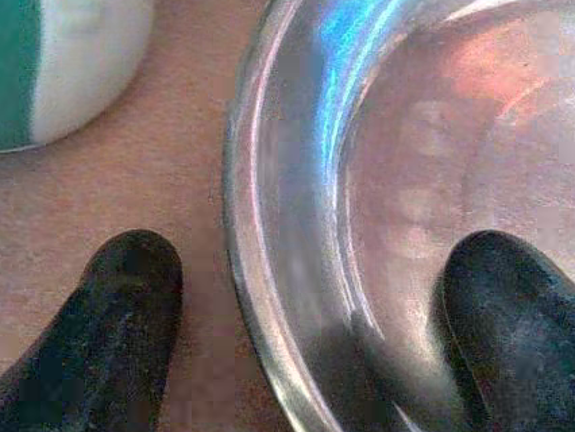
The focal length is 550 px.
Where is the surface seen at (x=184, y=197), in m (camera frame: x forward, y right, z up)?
(0.121, -0.023, 0.004)

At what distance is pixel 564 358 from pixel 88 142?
108 mm

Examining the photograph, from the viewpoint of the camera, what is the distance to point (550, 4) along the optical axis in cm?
13.8

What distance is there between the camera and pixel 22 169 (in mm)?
123

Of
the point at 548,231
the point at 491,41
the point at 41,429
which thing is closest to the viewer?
the point at 41,429

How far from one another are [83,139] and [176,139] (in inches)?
0.86

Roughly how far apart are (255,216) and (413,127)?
0.181 feet

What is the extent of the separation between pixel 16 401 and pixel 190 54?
108 mm

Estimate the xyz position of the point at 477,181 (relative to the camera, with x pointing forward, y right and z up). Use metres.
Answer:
(0.121, 0.042, 0.007)

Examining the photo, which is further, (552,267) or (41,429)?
(552,267)

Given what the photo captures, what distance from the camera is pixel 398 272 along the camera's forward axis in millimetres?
108

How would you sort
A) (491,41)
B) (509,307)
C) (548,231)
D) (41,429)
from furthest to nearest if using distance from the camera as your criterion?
1. (491,41)
2. (548,231)
3. (509,307)
4. (41,429)

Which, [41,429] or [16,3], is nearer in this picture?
[41,429]

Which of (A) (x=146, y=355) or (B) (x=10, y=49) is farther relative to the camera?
(B) (x=10, y=49)

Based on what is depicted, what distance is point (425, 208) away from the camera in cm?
11.7

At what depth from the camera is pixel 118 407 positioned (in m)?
0.066

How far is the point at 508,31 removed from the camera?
136mm

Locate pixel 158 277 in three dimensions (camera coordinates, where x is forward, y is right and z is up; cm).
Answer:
(8.6, -2.0, -1.0)

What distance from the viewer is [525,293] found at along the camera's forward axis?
8.1cm

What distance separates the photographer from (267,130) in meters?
0.097

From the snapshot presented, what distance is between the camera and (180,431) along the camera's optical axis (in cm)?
9.1

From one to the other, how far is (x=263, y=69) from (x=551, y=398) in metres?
0.069

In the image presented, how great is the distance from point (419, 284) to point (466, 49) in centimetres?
6.2
